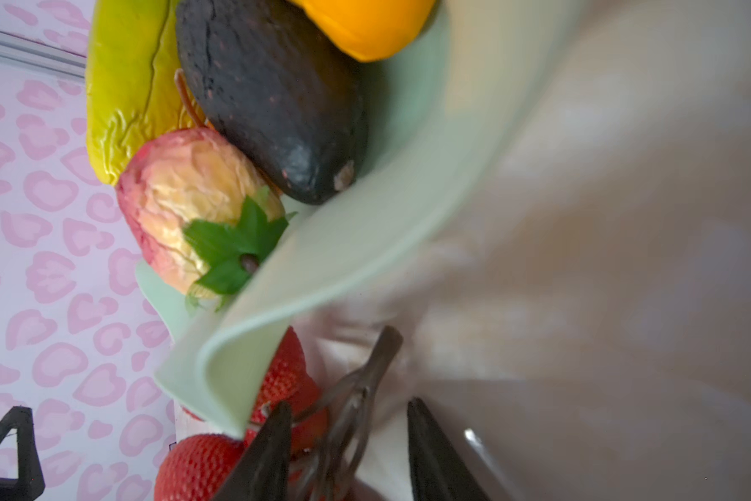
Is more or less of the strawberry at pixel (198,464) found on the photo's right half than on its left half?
less
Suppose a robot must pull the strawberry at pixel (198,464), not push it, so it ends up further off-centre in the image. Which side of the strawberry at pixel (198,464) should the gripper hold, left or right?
left
